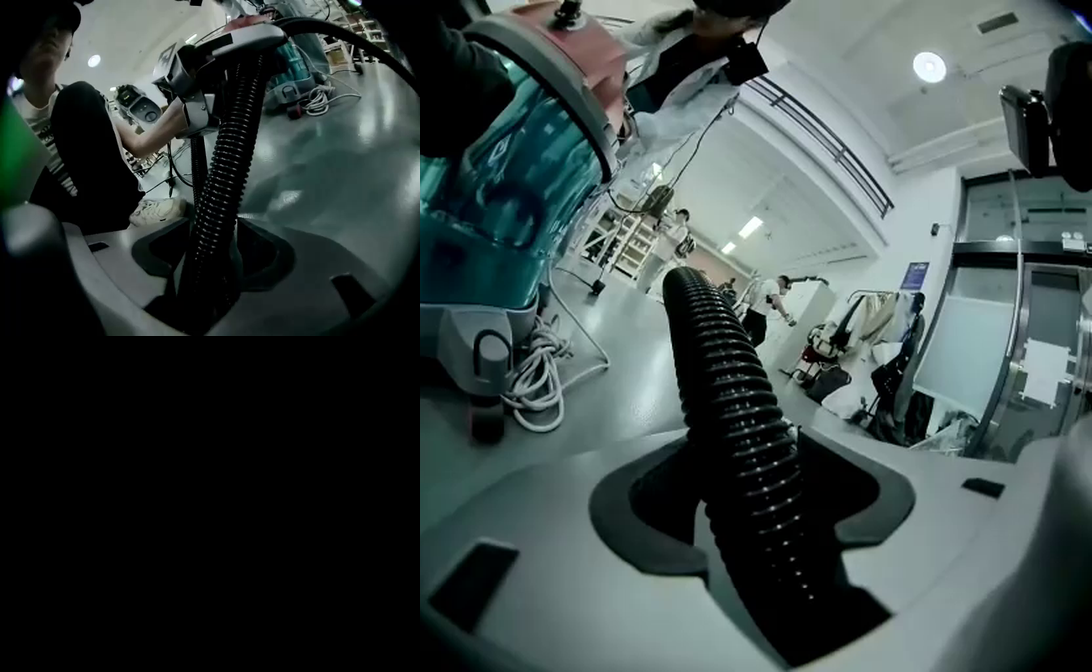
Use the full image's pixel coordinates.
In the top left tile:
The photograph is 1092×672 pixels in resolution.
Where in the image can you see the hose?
[226, 157]

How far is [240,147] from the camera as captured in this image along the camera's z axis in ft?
0.348

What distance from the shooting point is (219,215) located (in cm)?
10.1

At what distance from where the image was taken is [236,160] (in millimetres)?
106

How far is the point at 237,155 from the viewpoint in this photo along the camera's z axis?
0.106 metres

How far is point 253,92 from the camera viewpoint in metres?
0.104

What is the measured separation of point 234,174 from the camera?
0.105 m

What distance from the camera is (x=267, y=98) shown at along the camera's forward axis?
0.310 metres
